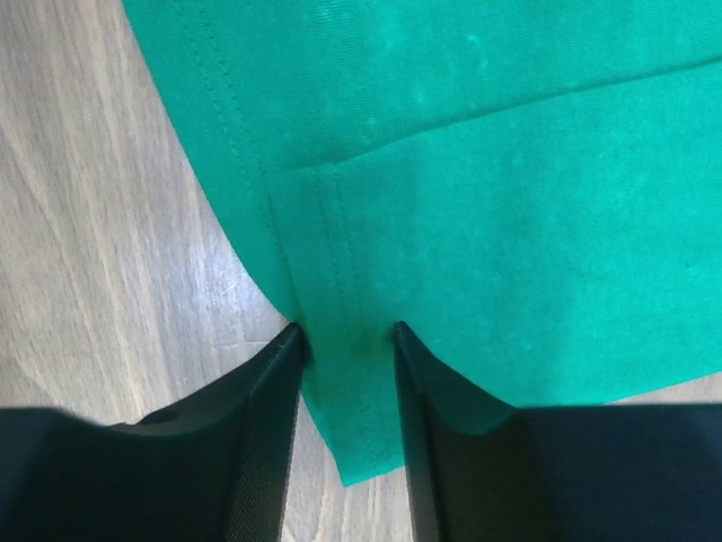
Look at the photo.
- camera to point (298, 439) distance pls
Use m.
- Approximately 0.168 metres.
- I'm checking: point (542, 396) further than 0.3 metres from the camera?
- No.
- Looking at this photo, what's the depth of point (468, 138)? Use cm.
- 12.9 centimetres, roughly.
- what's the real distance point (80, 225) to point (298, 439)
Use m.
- About 0.106 metres apart.
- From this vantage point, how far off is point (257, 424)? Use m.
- Depth: 0.088 metres.
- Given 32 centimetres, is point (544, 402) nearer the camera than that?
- Yes.
